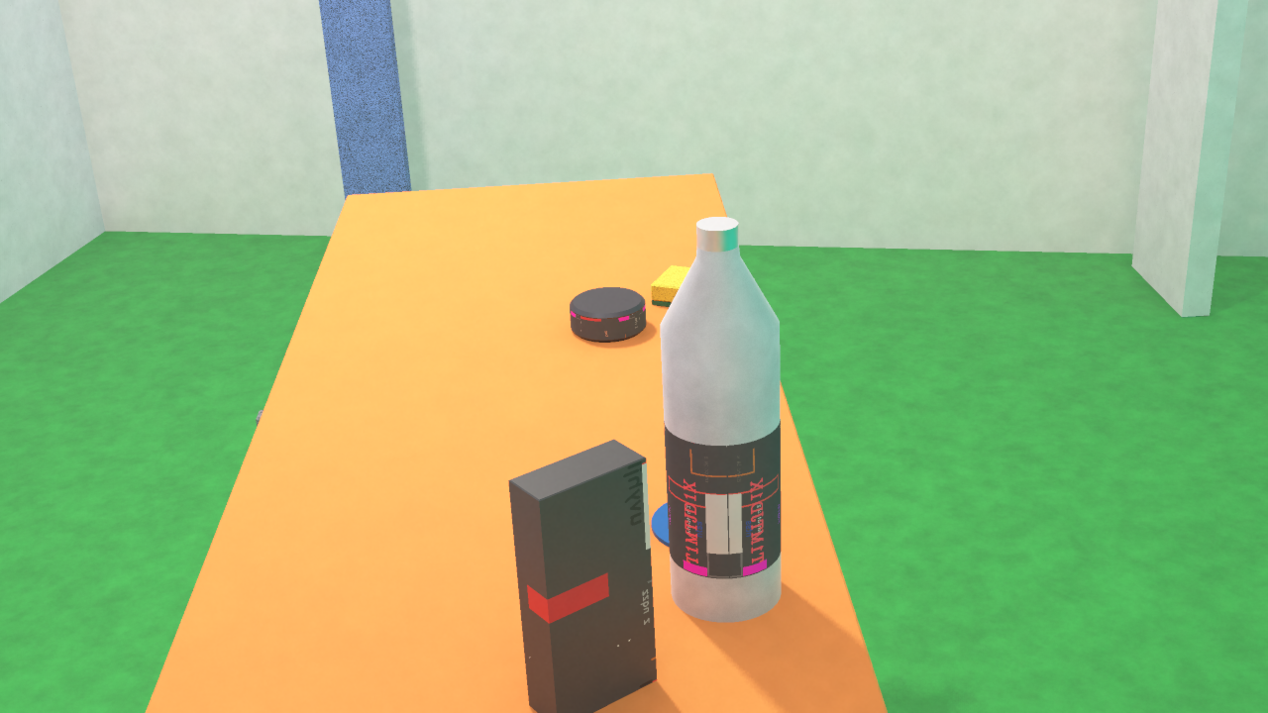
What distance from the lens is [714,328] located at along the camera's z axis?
1065 millimetres

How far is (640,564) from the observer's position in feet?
3.442

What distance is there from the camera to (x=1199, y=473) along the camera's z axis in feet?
10.455

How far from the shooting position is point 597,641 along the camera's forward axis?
41.21 inches

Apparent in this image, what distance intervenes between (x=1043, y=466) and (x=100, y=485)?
208.6 cm

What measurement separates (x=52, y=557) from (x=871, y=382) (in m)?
1.899

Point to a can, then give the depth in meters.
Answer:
(607, 314), 1.640 meters

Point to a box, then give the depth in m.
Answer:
[584, 578], 1.020 m

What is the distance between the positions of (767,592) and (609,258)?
79.9 cm

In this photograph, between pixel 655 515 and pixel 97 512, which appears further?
pixel 97 512

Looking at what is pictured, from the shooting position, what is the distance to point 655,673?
1.094 meters

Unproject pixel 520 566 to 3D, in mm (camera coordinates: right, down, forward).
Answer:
(-77, 144, 1023)

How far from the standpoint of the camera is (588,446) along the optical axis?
143.6cm

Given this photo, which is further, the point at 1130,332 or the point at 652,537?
the point at 1130,332

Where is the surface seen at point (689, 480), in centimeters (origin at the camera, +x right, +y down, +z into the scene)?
(4.2, 9.3, 111.8)

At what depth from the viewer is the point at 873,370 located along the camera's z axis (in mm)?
3720

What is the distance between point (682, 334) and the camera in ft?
3.528

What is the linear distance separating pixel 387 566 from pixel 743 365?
0.379 meters

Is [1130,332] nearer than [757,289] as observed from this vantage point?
No
